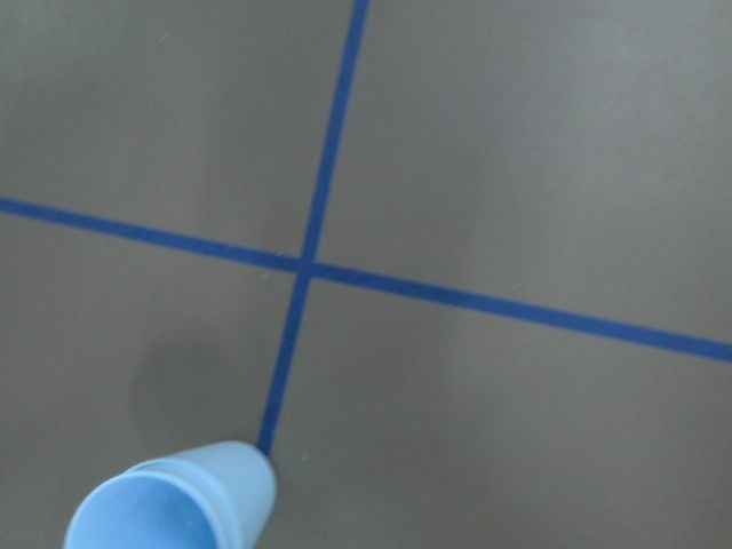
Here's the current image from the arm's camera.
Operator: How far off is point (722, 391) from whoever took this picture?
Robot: Approximately 0.294 meters
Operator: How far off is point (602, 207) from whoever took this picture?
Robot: Approximately 0.310 meters
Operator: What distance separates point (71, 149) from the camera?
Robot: Approximately 0.362 meters
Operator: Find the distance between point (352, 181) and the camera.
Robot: Approximately 0.333 meters
